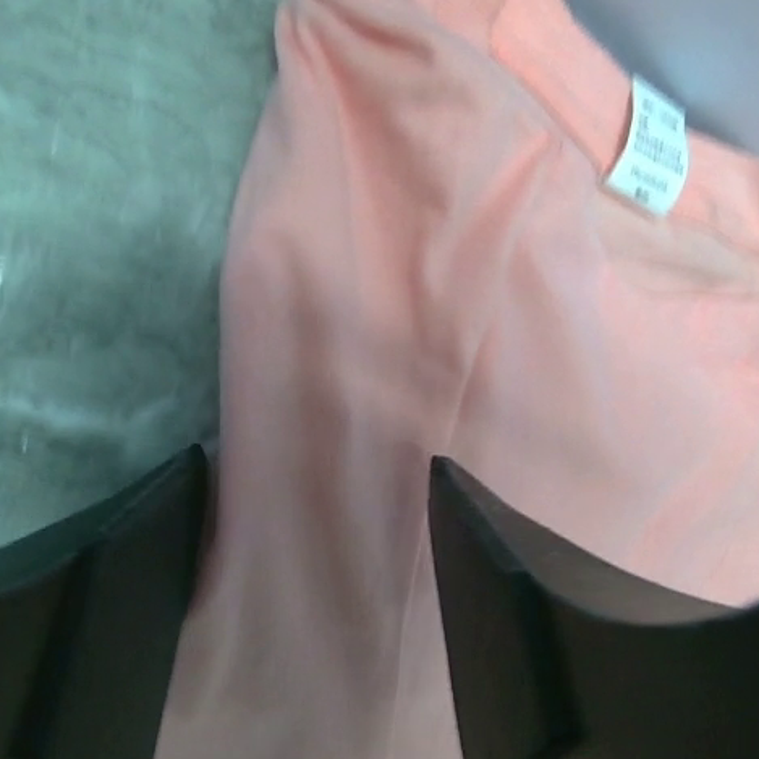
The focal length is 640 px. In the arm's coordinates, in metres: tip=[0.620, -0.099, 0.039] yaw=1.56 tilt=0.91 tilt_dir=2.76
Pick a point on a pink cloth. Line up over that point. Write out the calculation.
Pink cloth: pixel (442, 290)
Spot straight below the gripper: (300, 461)
Error right in the image ≈ 0.038 m
Error up in the image ≈ 0.044 m
Image right, in the arm's axes = (cos(yaw), sin(yaw)) = (cos(1.56), sin(1.56)) = (0.011, 1.000)
Image up, in the arm's axes = (-sin(yaw), cos(yaw)) = (-1.000, 0.011)
Move = error right · image right + error up · image up = 0.038 · (0.011, 1.000) + 0.044 · (-1.000, 0.011) = (-0.044, 0.038) m
New position = tip + move = (0.620, -0.099) + (-0.044, 0.038) = (0.576, -0.061) m
Distance to move = √((-0.044)² + 0.038²) = 0.058 m
Lined up before moving (within 0.02 m)? 0.058 ≥ 0.02, so no
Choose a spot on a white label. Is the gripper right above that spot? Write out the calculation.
White label: pixel (651, 173)
Spot straight below the gripper: (300, 461)
Error right in the image ≈ 0.108 m
Error up in the image ≈ 0.083 m
Image right, in the arm's axes = (cos(yaw), sin(yaw)) = (cos(1.56), sin(1.56)) = (0.011, 1.000)
Image up, in the arm's axes = (-sin(yaw), cos(yaw)) = (-1.000, 0.011)
Move = error right · image right + error up · image up = 0.108 · (0.011, 1.000) + 0.083 · (-1.000, 0.011) = (-0.082, 0.109) m
New position = tip + move = (0.620, -0.099) + (-0.082, 0.109) = (0.538, 0.010) m
Distance to move = √((-0.082)² + 0.109²) = 0.136 m
Lined up (within 0.02 m)? 0.136 ≥ 0.02, so no
